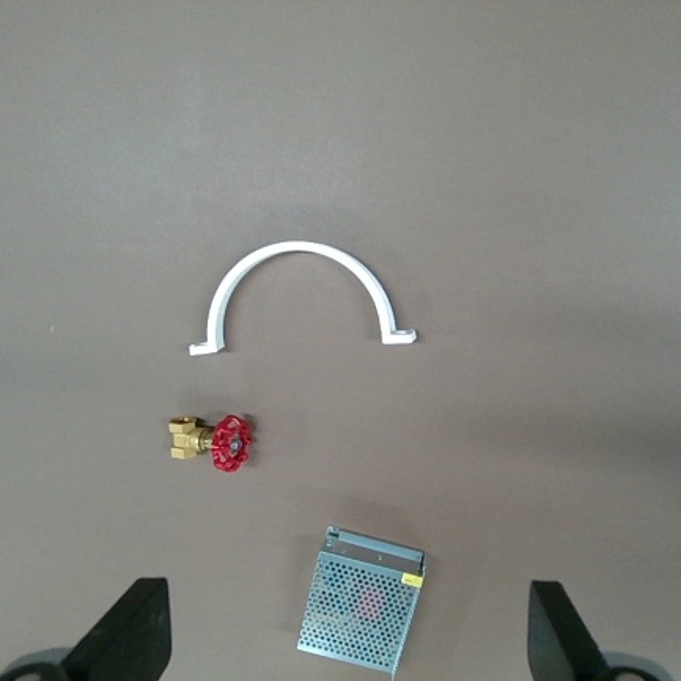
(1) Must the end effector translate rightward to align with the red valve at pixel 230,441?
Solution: no
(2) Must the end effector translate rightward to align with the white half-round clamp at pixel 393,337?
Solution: yes
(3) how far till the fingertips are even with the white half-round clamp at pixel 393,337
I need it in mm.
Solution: 363
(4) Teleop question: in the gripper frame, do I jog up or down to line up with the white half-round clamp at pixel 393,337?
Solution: up
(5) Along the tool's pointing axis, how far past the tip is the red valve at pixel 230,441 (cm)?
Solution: 37.7
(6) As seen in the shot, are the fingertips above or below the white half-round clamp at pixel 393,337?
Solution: below
